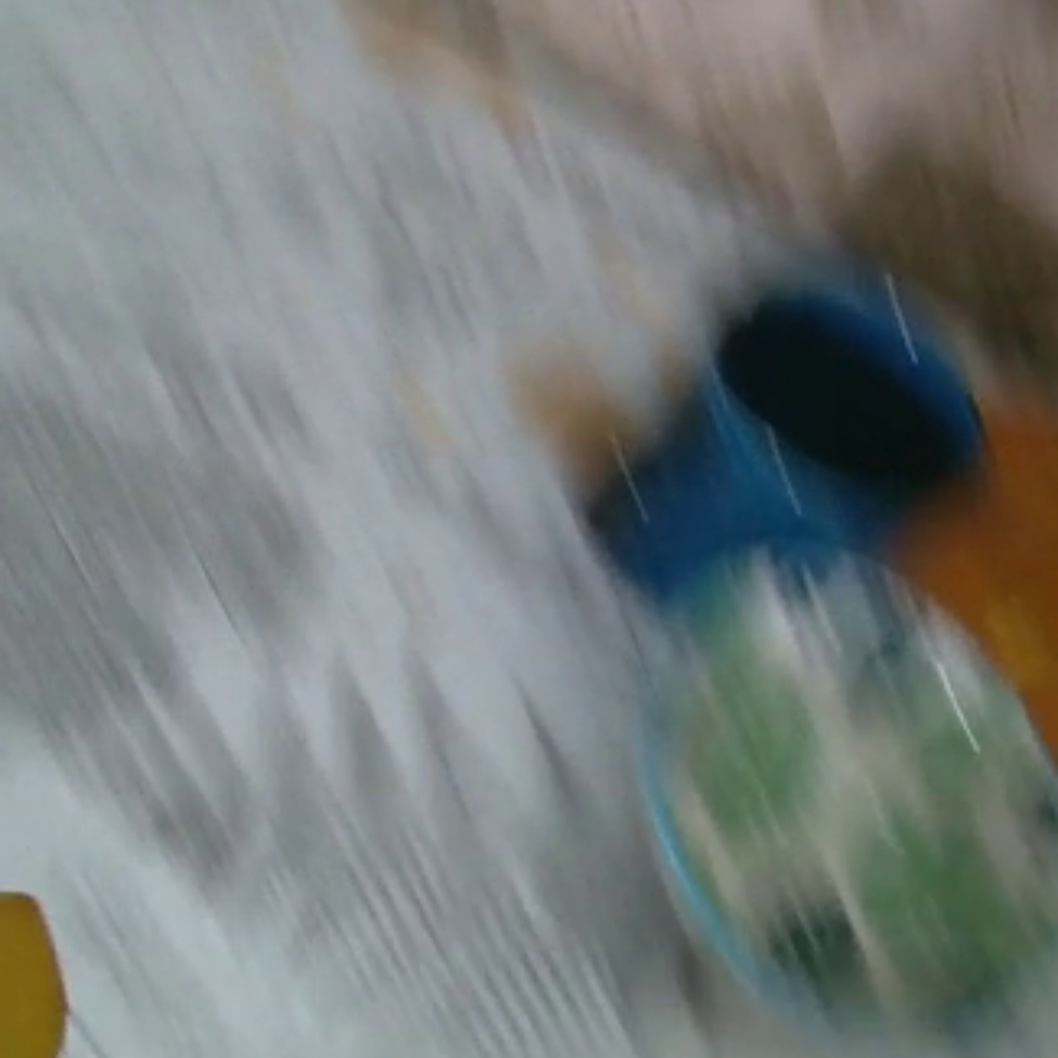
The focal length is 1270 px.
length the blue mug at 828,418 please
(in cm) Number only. 11.4
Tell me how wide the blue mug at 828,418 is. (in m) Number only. 0.065
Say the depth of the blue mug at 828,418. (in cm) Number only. 39.3
